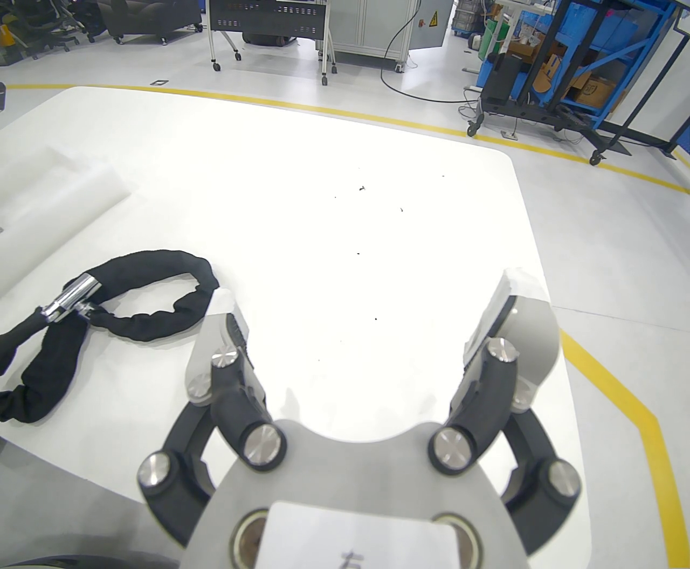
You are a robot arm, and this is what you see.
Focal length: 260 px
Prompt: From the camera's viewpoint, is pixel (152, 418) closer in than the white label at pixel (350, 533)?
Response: no

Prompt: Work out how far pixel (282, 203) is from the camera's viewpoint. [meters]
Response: around 0.362 meters

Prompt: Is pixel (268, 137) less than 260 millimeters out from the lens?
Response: no

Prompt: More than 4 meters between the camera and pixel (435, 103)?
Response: no

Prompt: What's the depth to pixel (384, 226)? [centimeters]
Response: around 35.4 centimeters

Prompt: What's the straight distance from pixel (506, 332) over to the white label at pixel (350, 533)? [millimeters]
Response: around 69 millimeters

